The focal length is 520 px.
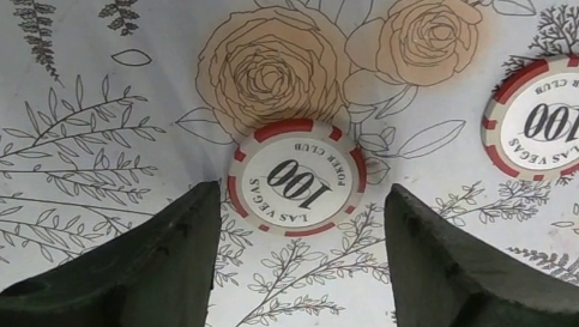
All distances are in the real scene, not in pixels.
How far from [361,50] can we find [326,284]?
8.4 cm

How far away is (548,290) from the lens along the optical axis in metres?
0.073

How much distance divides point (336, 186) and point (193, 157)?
4.2cm

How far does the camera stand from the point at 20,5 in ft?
0.394

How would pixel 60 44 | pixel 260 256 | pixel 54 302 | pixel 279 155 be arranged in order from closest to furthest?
1. pixel 54 302
2. pixel 60 44
3. pixel 279 155
4. pixel 260 256

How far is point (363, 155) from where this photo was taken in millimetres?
149

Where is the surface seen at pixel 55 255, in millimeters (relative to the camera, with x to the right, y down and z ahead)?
(-72, 28, 164)

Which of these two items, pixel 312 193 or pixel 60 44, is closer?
pixel 60 44

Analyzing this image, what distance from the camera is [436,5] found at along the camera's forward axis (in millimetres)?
125

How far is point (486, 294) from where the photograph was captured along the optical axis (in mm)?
71

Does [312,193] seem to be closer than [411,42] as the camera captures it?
No

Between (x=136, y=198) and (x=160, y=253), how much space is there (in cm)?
6.3

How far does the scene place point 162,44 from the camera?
12.7 cm

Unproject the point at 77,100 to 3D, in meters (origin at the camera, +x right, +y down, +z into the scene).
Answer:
(-0.055, -0.017, 0.134)

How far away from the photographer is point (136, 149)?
144mm

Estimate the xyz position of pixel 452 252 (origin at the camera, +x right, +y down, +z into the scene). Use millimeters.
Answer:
(29, 16, 93)

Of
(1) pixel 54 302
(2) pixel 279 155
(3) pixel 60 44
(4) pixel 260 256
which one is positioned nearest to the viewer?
(1) pixel 54 302

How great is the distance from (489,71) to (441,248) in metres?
0.064

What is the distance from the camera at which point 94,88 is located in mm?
133

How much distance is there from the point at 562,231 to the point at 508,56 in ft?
0.233

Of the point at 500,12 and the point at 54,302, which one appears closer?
the point at 54,302

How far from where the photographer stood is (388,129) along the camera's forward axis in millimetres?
145

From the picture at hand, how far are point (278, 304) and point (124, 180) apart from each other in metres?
0.070
